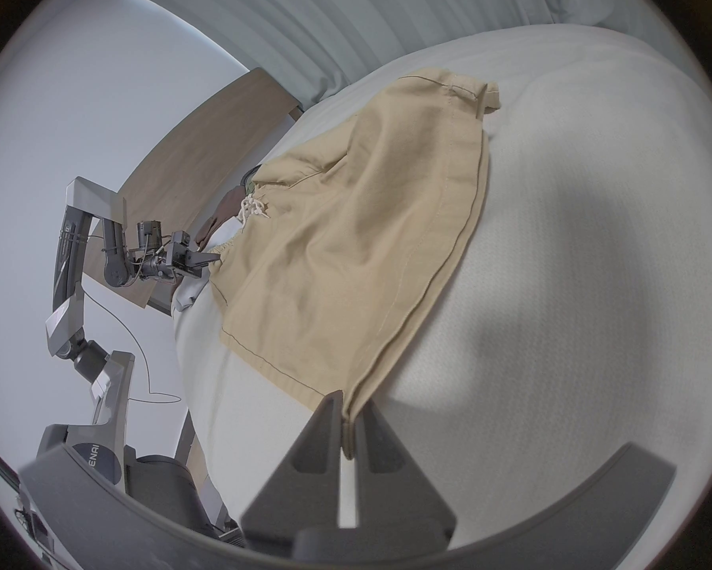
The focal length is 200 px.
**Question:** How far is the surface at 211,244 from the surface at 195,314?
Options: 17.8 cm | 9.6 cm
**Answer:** 17.8 cm

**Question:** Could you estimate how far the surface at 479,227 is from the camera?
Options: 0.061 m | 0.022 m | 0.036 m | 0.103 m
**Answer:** 0.103 m

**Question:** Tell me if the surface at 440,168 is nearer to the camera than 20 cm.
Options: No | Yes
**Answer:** Yes

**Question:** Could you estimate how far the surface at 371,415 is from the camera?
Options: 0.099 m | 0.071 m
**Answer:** 0.071 m

